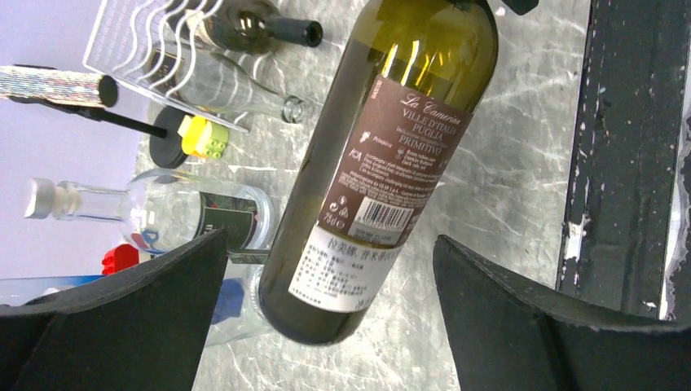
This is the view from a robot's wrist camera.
Operator: Picture this frame reflected across its vertical center line. On which side of the silver cap at 39,208, right or left, does the bottle at 418,61 land?
Robot: left
Operator: Reading the objects left to right like words in a sentence, does the silver cap at 39,208 come before or after the bottle at 418,61?
Robot: before
